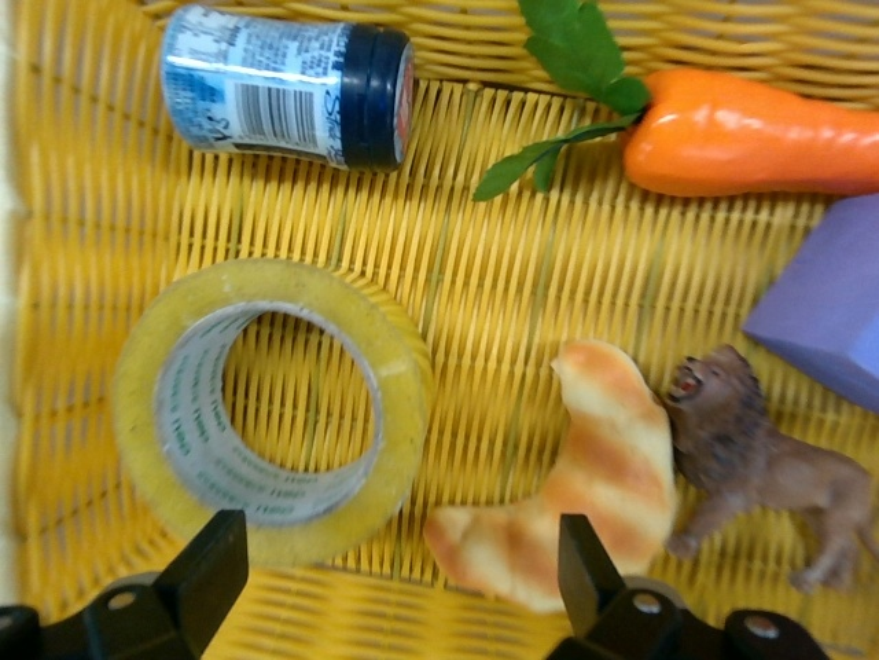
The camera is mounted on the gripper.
how far left right up down to get on the purple block at column 816, row 316
=> 13.7 cm right and 6.3 cm up.
Tell me how to nudge the arm so it's aiming right at the yellow basket at column 599, row 257.
=> 7.6 cm right and 8.3 cm up.
What left/right and up/down correction puts the striped croissant at column 611, row 475 dead ahead of the jaws?
=> 7.4 cm right and 0.3 cm up.
Could you work out how far sideways the hand needs to shift to line up with the tape at column 190, row 464?
=> 8.4 cm left.
Advance the TCP 20 cm along its approach direction: would it remain short of the yellow basket at column 599, row 257? Yes or no?
=> No.
how far forward must the claw go to be level with the tape at column 190, row 464
=> 3.7 cm.
